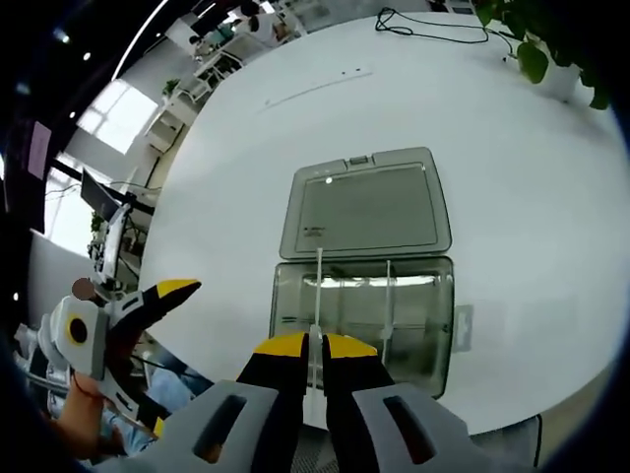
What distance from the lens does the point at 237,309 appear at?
0.263 meters

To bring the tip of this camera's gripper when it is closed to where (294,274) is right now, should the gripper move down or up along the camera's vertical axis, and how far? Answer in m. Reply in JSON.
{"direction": "up", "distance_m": 0.028}

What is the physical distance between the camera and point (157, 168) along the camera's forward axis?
11.151 feet

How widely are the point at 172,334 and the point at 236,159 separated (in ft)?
1.281

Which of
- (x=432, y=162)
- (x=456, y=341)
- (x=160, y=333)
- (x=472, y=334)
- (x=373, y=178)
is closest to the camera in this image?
(x=456, y=341)

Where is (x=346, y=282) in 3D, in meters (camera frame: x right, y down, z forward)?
(0.031, 0.043, 0.209)

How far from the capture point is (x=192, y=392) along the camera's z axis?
54.0 cm

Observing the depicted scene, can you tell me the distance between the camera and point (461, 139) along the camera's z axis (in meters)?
0.191

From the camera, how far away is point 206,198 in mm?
388

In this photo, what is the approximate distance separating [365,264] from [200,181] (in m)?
0.441

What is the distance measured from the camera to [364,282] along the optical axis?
0.200 meters

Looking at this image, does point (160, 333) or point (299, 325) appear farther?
point (160, 333)

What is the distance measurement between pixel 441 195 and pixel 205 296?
35.4 cm

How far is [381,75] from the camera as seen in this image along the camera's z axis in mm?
284

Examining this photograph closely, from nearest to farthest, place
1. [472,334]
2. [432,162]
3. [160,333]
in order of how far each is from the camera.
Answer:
[472,334]
[432,162]
[160,333]

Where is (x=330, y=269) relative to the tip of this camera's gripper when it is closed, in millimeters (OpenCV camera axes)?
(10, -34, 74)

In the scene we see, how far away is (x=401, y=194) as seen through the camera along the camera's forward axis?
0.188m

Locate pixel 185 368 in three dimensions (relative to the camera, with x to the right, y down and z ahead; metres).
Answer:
(-0.603, 0.588, 0.687)

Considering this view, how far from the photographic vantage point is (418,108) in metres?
0.230

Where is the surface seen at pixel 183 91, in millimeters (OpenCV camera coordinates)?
(-2121, -2395, 2166)

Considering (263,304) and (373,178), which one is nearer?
(373,178)

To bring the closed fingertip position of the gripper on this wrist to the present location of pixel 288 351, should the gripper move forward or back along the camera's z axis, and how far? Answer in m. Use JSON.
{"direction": "back", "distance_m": 0.037}

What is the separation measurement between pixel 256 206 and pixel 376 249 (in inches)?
7.91

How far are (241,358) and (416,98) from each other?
0.457 meters

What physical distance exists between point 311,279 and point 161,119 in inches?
191.06

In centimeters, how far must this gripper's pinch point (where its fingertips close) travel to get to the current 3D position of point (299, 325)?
9.7

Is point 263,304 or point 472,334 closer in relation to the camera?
point 472,334
